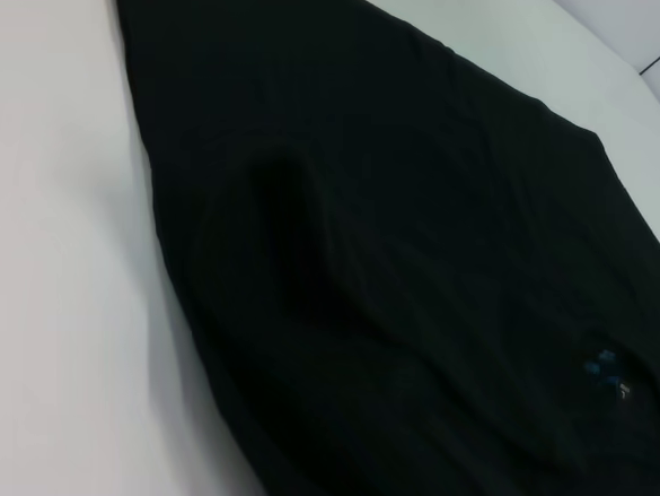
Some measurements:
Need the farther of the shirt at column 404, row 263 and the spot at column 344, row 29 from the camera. spot at column 344, row 29
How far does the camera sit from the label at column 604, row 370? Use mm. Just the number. 405
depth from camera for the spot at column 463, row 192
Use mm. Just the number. 434
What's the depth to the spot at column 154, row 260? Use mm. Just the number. 232
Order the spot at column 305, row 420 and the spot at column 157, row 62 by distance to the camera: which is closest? spot at column 305, row 420
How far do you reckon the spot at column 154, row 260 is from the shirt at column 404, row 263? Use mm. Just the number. 137
